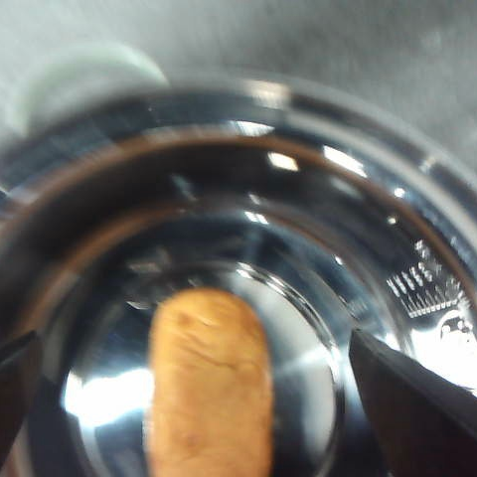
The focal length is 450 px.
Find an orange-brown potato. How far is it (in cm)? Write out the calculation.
Pixel: (209, 429)
Opposite edges: (155, 382), (270, 382)
Span in the image = 270 - 155 = 115 px
True span ≈ 4.4 cm
Distance from the camera = focal length · true span / span in the image = 450 · 4.4 / 115 = 17.2 cm
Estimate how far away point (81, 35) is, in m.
0.33
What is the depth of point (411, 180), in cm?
14.8
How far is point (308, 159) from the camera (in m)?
0.17
